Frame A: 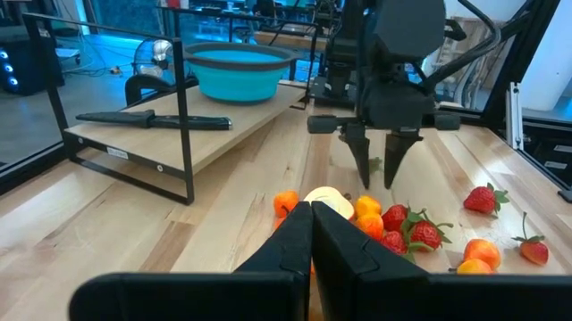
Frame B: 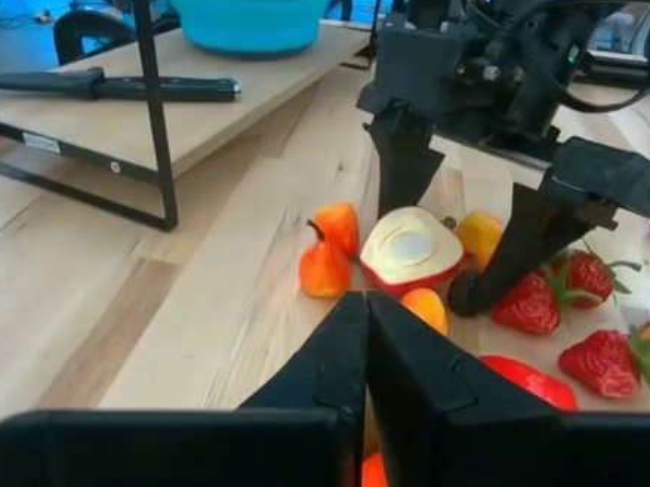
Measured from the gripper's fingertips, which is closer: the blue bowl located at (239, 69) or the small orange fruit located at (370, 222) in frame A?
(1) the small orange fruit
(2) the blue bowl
(1) the small orange fruit
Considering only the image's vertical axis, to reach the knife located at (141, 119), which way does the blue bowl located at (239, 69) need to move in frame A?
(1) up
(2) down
(2) down
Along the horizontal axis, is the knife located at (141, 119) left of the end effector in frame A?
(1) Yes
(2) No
(1) Yes
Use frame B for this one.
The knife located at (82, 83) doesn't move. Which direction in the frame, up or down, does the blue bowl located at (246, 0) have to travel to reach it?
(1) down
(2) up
(1) down
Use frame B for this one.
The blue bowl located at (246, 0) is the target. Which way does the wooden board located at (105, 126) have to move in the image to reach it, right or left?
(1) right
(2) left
(1) right
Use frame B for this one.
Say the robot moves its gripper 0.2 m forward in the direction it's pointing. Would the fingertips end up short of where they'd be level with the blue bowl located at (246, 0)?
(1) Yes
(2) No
(1) Yes
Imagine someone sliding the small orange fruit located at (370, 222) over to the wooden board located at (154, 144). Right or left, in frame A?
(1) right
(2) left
(2) left
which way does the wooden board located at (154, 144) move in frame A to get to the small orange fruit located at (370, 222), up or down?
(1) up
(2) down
(2) down
